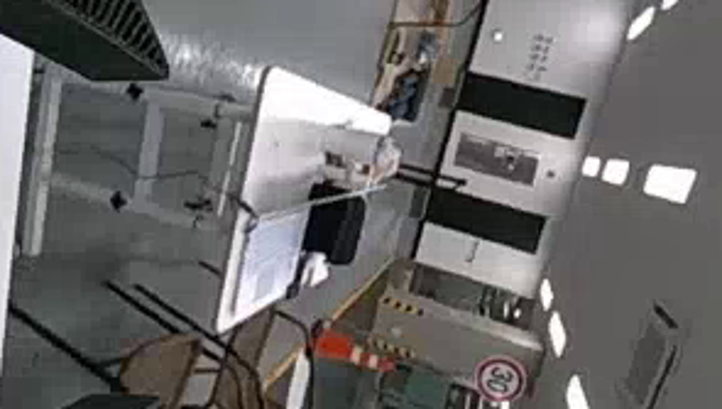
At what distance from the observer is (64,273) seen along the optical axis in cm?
166.9

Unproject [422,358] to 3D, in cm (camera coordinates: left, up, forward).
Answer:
(-94.9, -239.4, 806.4)

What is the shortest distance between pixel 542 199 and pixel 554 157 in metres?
0.743

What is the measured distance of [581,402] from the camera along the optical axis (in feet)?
16.941

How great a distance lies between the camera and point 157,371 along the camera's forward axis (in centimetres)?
148.8

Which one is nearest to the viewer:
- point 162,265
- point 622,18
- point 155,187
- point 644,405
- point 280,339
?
point 155,187

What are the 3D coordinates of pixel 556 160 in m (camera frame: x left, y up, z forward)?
(-3.386, 0.756, 9.176)

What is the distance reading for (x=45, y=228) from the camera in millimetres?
1556

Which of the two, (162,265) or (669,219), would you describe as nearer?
(162,265)

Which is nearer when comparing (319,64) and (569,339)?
(319,64)

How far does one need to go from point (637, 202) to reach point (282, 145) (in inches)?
210.21

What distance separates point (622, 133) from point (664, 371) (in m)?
4.458

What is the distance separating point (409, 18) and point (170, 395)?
13.709 ft

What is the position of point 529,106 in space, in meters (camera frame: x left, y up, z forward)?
(-2.911, 1.680, 9.207)

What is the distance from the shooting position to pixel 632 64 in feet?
25.911

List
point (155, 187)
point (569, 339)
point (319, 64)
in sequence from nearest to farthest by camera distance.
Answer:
point (155, 187), point (319, 64), point (569, 339)

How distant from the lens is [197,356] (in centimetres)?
169.8

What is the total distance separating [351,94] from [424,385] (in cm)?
721.0

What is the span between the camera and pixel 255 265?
1.250 m

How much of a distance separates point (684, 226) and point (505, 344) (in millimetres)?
4101

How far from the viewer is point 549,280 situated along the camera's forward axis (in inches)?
356.56

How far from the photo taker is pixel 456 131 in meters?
9.498

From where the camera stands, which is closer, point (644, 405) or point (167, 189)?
point (167, 189)
